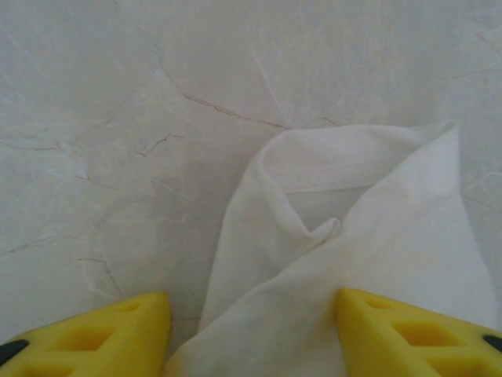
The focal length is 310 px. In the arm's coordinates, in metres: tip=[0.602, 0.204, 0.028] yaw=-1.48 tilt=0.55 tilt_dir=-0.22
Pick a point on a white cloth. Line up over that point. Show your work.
White cloth: at (403, 245)
Going straight down, the gripper lands at: (252, 305)
Error right in the picture ~ 0.052 m
Error up in the picture ~ 0.016 m
Picture right, in the arm's axes = (cos(yaw), sin(yaw)) = (cos(-1.48), sin(-1.48)) = (0.091, -0.996)
Picture up, in the arm's axes = (-sin(yaw), cos(yaw)) = (0.996, 0.091)
Move = error right * picture right + error up * picture up = 0.052 * (0.091, -0.996) + 0.016 * (0.996, 0.091) = (0.021, -0.050) m
Target = tip + move = (0.602, 0.204) + (0.021, -0.050) = (0.623, 0.154) m
Distance to move = sqrt(0.021**2 + (-0.050)**2) = 0.054 m
Lined up to begin with (within 0.02 m)? 0.054 >= 0.02, so no
